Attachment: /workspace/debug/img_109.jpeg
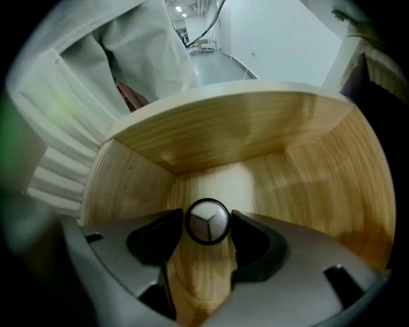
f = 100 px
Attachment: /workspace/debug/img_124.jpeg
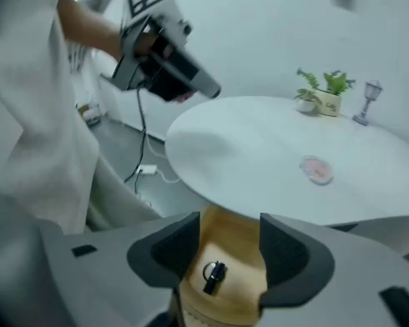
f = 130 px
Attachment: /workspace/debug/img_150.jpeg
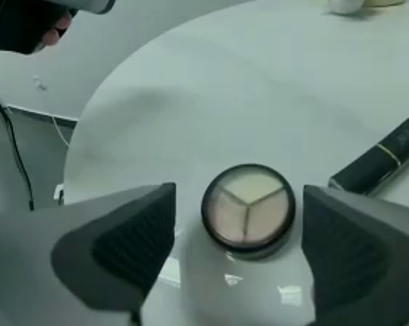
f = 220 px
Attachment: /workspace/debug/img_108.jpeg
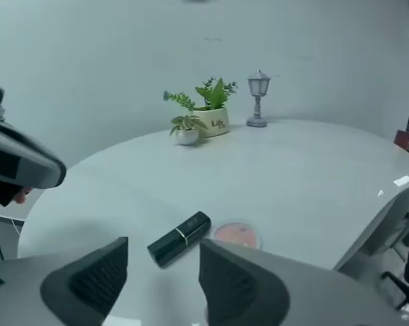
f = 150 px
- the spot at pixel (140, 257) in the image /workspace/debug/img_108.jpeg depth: 5.4 in
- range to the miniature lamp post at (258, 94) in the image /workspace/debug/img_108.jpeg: 19.7 in
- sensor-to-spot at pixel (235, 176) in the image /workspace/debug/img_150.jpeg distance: 5.3 in
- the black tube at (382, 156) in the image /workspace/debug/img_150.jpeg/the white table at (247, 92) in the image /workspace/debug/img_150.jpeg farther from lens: The white table
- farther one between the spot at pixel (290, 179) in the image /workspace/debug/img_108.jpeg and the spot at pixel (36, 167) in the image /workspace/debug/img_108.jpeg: The spot at pixel (290, 179) in the image /workspace/debug/img_108.jpeg
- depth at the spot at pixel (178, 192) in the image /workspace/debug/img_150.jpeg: 6.2 in
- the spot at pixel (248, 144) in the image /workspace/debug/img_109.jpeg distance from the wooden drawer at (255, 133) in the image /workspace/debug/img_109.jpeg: 0.7 in
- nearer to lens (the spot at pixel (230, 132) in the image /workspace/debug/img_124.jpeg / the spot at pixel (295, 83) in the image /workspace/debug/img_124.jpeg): The spot at pixel (230, 132) in the image /workspace/debug/img_124.jpeg
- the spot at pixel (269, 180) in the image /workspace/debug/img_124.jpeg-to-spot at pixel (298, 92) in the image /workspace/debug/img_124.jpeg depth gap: 5.9 in
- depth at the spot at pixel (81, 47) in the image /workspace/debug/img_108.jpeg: 15.5 in
